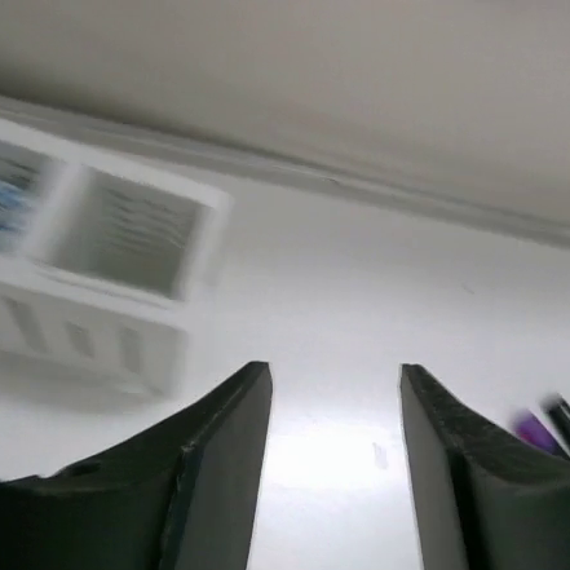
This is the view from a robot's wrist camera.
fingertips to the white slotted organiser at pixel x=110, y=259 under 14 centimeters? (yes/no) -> No.
